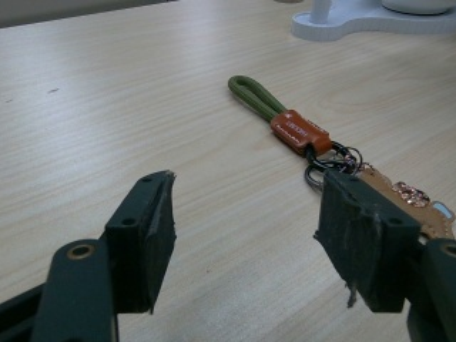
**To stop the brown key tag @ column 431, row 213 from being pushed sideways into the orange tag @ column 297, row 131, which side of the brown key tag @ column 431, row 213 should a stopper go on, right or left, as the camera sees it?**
left

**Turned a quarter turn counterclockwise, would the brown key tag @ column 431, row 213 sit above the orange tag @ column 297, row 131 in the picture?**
yes

